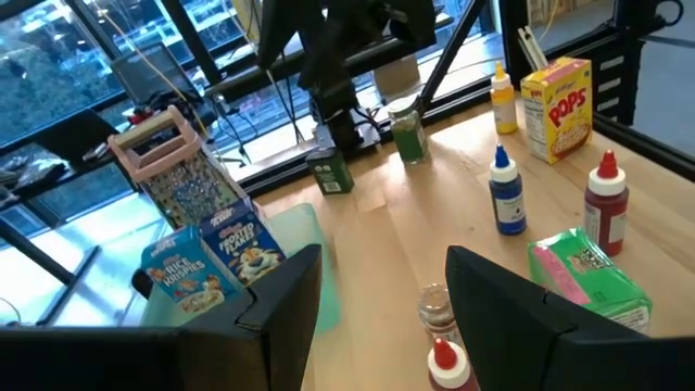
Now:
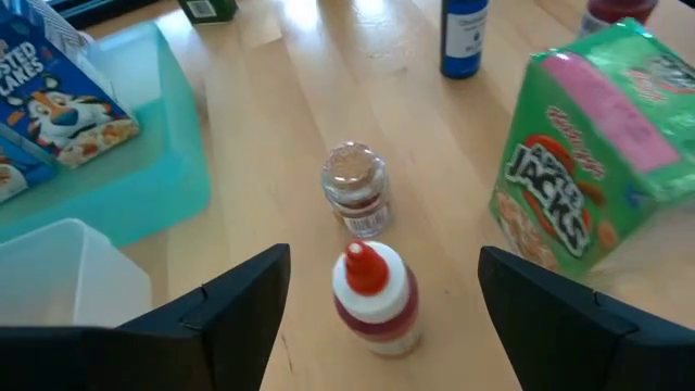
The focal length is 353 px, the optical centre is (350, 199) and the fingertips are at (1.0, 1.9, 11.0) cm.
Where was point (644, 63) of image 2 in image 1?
[579, 253]
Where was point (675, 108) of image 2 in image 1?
[589, 276]
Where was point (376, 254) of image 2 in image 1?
[451, 347]
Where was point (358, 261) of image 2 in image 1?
[440, 347]
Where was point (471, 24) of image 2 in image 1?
[512, 204]
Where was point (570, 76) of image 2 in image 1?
[544, 258]
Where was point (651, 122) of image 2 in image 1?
[578, 283]
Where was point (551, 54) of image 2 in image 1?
[536, 245]
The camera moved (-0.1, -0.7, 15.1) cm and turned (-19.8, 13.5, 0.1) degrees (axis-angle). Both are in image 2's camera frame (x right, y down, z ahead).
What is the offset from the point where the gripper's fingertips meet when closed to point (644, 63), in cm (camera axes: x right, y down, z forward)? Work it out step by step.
Same point in image 1: (579, 253)
Lens distortion: small
Corrected for the turn = (579, 253) rotated by (19.8, -13.5, -0.1) degrees = (476, 130)
Shift in x = 476 − 644 = -168 px
Pixels from centre = 476 − 350 = 126 px
Depth = (focal length × move right − pixels from centre × move ahead) ÷ shift = (353 × (-0.1) − 126 × 15.1) ÷ (-168) = (-35.3 − 1902.6) ÷ (-168) = -1937.9 ÷ (-168) = 11.5 cm
Right of the camera = (x − centre x) × depth ÷ focal length = (644 − 350) × 11.5 ÷ 353 = 9.6 cm
Down from the camera = (y − centre y) × depth ÷ focal length = (63 − 199) × 11.5 ÷ 353 = -4.4 cm
Offset = (right, down, depth) − fingertips = (9.6, -4.4, 11.5) − (1.0, 1.9, 11.0) = (8.6, -6.3, 0.5) cm
If I closed now, would that point be between the fingertips? no
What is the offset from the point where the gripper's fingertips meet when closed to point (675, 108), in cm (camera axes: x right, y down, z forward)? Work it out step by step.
Same point in image 1: (589, 276)
Lens distortion: small
Corrected for the turn = (589, 276) rotated by (19.8, -13.5, -0.1) degrees = (480, 150)
Shift in x = 480 − 675 = -195 px
Pixels from centre = 480 − 350 = 130 px
Depth = (focal length × move right − pixels from centre × move ahead) ÷ shift = (353 × (-0.1) − 130 × 15.1) ÷ (-195) = (-35.3 − 1963) ÷ (-195) = -1998.3 ÷ (-195) = 10.2 cm
Right of the camera = (x − centre x) × depth ÷ focal length = (675 − 350) × 10.2 ÷ 353 = 9.4 cm
Down from the camera = (y − centre y) × depth ÷ focal length = (108 − 199) × 10.2 ÷ 353 = -2.6 cm
Offset = (right, down, depth) − fingertips = (9.4, -2.6, 10.2) − (1.0, 1.9, 11.0) = (8.4, -4.5, -0.8) cm
If I closed now, would that point be between the fingertips? no
